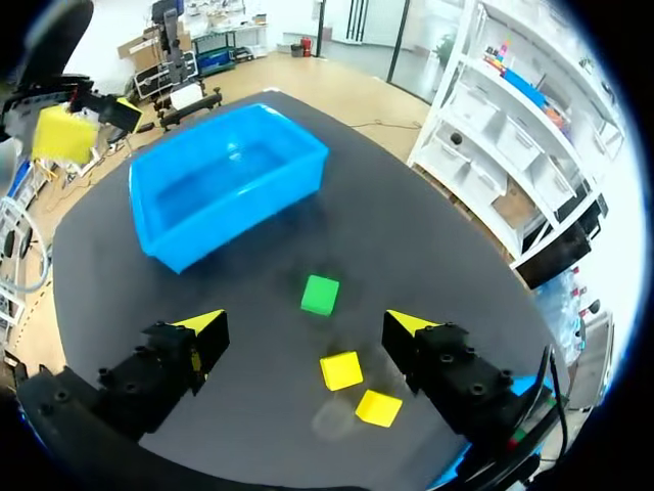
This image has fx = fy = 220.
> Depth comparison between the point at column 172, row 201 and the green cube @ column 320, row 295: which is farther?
the point at column 172, row 201
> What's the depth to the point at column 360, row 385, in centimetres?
17.4 cm
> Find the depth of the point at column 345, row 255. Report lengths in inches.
9.6 in
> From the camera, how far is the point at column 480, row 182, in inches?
39.8 in
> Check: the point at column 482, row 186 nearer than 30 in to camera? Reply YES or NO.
NO
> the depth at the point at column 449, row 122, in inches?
38.6 in
